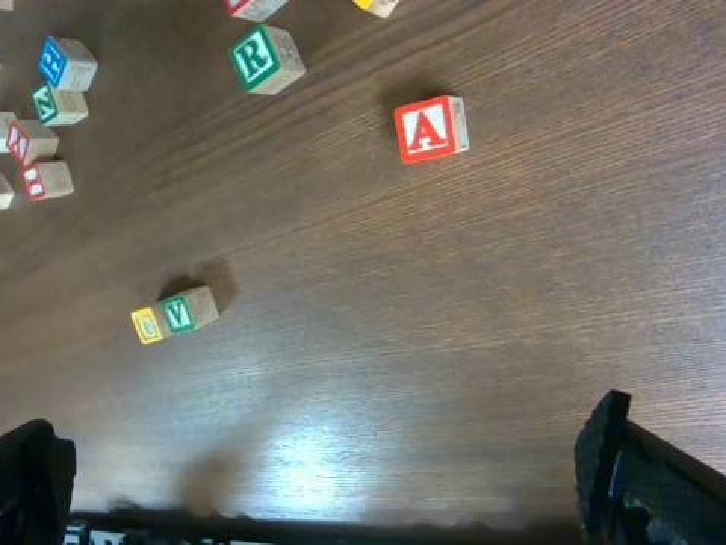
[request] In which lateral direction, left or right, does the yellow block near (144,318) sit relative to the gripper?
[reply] From what I can see, left.
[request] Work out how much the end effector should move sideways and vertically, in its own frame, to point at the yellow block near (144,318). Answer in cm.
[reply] Shift 13.8 centimeters left and 14.4 centimeters down.
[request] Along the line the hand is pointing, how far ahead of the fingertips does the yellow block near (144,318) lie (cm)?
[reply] Something like 30.0 centimeters.
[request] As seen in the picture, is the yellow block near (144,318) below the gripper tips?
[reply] No.
